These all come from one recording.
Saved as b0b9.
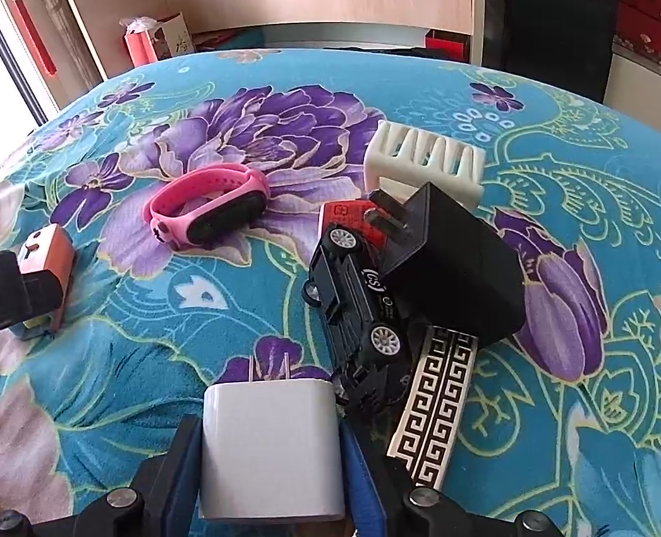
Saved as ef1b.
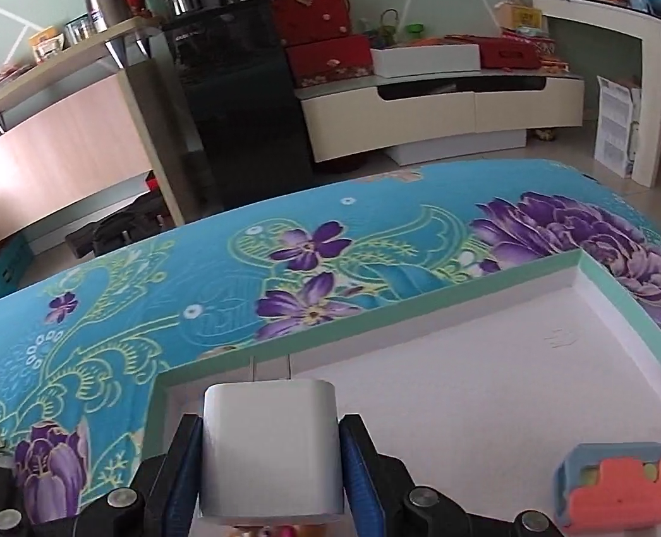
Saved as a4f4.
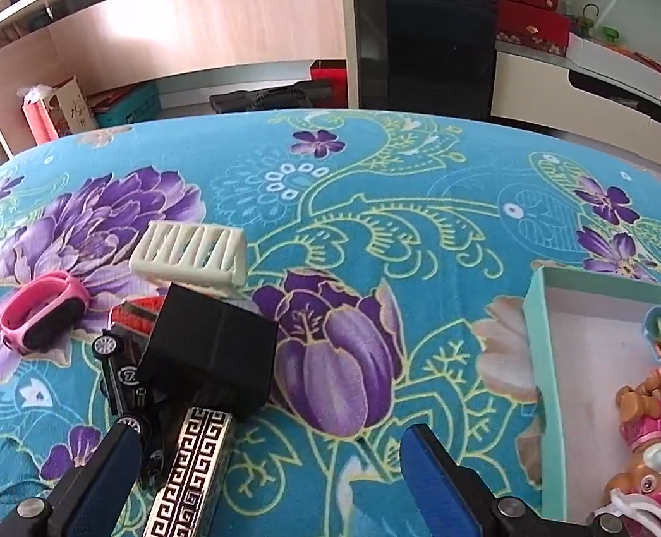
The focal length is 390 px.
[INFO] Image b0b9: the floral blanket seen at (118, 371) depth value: 0.140 metres.
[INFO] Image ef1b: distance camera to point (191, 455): 0.088 metres.
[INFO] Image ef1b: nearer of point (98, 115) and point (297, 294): Point (297, 294).
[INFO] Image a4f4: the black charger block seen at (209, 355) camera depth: 0.136 metres.
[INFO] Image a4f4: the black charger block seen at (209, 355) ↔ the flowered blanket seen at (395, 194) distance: 0.171 metres.
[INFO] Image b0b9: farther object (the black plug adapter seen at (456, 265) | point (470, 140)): Point (470, 140).
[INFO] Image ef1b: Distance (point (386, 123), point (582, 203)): 1.042 metres.
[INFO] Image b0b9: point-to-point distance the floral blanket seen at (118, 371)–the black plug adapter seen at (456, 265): 0.137 metres.
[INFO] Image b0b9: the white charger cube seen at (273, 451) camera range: 0.096 metres.
